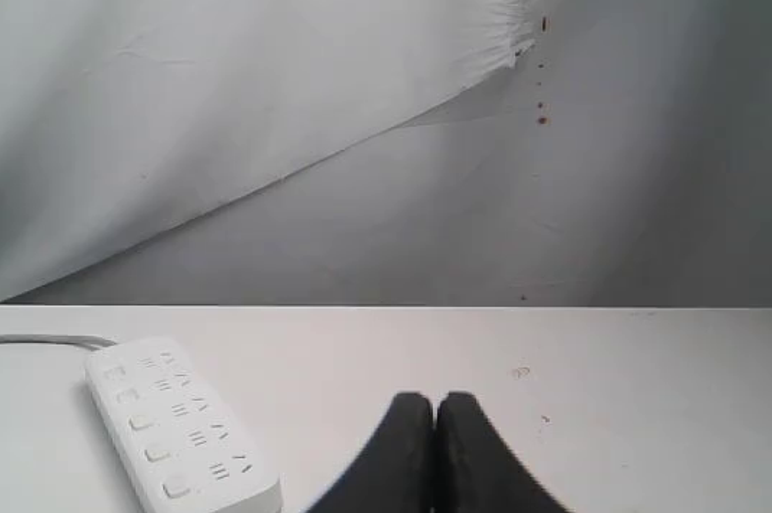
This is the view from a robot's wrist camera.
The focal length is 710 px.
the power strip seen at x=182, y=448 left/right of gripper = Left
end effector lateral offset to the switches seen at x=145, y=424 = 18.6 cm left
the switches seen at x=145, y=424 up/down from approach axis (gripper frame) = 18.3 cm down
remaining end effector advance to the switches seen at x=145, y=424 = 31.7 cm
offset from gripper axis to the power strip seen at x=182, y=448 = 15.2 cm left, then 18.3 cm down
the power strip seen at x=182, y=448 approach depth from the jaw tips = 28.8 cm
